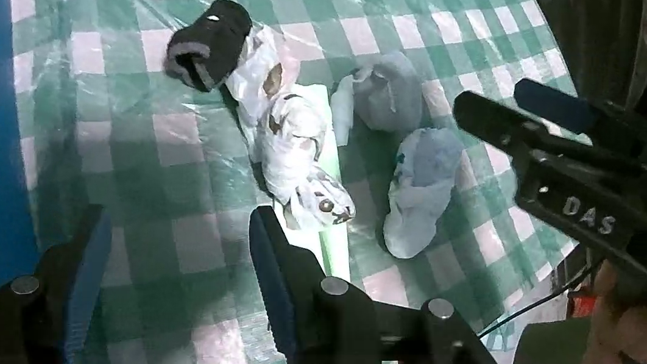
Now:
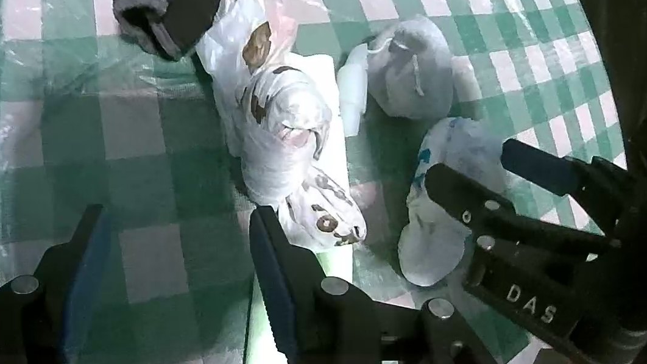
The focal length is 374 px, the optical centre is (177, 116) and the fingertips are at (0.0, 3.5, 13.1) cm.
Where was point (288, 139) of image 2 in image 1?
[296, 144]
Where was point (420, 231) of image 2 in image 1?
[399, 216]
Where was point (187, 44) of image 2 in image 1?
[219, 79]
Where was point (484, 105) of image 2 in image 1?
[453, 118]
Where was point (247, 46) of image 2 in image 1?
[266, 80]
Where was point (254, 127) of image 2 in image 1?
[272, 137]
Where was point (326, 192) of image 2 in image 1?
[324, 183]
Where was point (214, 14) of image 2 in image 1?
[238, 56]
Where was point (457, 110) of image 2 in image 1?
[427, 122]
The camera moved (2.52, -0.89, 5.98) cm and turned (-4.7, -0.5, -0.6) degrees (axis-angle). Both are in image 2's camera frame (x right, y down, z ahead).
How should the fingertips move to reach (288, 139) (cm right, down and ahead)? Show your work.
In image 1: (296, 144)
Lens distortion: small
Corrected for the turn = (296, 144) rotated by (4.7, 0.5, 0.6) degrees = (299, 115)
Parallax in y = 115 − 139 = -24 px
Pixels from centre = 115 − 116 = -1 px
Depth = (focal length × move down − pixels from centre × move ahead) / parallax = (374 × (-0.89) − (-1) × 5.98) / (-24) = (-332.86 − (-5.98)) / (-24) = -326.88 / (-24) = 13.6 cm
Right of the camera ≈ 4.2 cm
Down from the camera ≈ 0.8 cm
Offset = (right, down, depth) − fingertips = (4.2, 0.8, 13.6) − (0.0, 3.5, 13.1) = (4.2, -2.7, 0.5) cm
Between the fingers? no
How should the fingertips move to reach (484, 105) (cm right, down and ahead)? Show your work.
In image 1: (453, 118)
Lens distortion: too large to triangulate
Depth ≈ 20.5 cm
Right of the camera ≈ 22.5 cm
Down from the camera ≈ -0.9 cm
Offset = (right, down, depth) − fingertips = (22.5, -0.9, 20.5) − (0.0, 3.5, 13.1) = (22.5, -4.4, 7.4) cm
Between the fingers? no
